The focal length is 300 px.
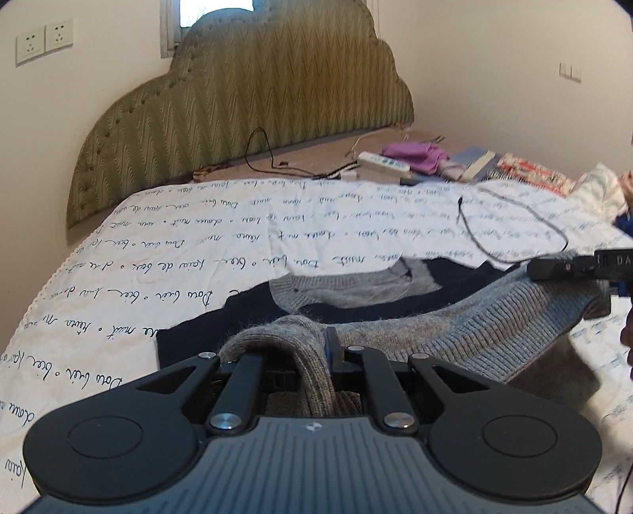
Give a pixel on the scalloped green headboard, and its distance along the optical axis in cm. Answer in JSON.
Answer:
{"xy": [245, 103], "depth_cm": 86.9}

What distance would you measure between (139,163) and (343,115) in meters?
0.96

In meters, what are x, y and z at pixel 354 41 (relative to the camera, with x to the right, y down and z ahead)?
(0.194, -1.067, 1.117)

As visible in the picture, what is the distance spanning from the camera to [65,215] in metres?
0.58

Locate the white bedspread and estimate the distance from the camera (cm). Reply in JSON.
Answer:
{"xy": [131, 277], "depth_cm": 35.7}

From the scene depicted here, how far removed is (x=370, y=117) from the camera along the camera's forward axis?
1.46 m

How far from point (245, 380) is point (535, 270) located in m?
0.22

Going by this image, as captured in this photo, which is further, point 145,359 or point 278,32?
point 278,32

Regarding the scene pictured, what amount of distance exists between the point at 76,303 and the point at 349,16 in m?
1.49

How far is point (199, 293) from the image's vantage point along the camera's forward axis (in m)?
0.34

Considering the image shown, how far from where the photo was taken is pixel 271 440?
0.05m

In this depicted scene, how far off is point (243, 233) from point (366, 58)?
1327mm

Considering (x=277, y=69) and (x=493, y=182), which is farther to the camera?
(x=277, y=69)

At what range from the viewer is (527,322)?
0.543 ft

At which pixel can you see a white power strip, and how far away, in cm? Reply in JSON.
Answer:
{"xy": [383, 162], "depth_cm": 88.6}

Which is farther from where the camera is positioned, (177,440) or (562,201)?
(562,201)

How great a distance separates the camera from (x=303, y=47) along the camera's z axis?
931 millimetres

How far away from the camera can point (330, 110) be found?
1199 millimetres

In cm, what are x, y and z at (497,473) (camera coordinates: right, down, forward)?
(3.6, 4.1, 3.9)

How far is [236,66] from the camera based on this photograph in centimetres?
77.7

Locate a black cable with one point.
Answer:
(469, 232)
